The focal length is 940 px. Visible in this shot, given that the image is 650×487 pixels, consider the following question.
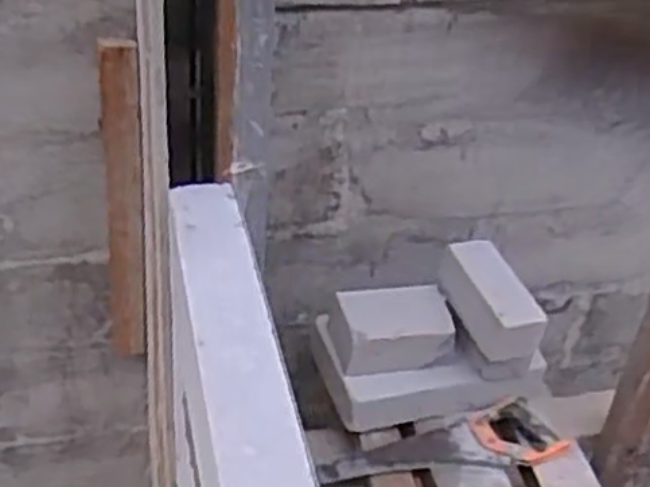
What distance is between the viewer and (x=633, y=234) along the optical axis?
181.0 cm

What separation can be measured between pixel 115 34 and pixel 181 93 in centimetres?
14.9

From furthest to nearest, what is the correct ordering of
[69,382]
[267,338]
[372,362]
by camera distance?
[69,382] → [372,362] → [267,338]

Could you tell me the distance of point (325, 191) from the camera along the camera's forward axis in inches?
60.80

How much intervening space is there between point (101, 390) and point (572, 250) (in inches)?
35.86

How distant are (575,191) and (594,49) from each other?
27.8 cm

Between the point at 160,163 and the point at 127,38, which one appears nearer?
the point at 160,163

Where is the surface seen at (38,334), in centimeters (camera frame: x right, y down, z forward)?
(-47.8, 15.1, 157.4)

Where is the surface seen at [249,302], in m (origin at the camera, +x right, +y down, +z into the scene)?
(-0.074, 0.058, 0.928)

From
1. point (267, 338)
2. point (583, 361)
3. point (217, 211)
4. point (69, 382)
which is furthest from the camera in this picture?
point (583, 361)

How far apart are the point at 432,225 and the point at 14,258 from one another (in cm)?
69.2

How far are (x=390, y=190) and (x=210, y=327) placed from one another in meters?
0.744

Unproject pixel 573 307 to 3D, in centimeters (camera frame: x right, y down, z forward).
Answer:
(49.8, 12.8, 188.7)

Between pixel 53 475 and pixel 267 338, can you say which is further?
pixel 53 475

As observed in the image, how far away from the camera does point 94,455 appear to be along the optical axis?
5.831ft

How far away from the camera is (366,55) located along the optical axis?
142.5 cm

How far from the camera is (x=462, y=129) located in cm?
153.7

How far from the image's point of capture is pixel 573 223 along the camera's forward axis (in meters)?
1.743

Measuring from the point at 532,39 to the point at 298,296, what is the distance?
581 mm

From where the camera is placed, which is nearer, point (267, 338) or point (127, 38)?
point (267, 338)

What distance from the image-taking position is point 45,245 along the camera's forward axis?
146.7 cm

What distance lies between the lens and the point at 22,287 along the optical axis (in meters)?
1.505

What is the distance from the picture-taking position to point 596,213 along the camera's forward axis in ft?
5.707
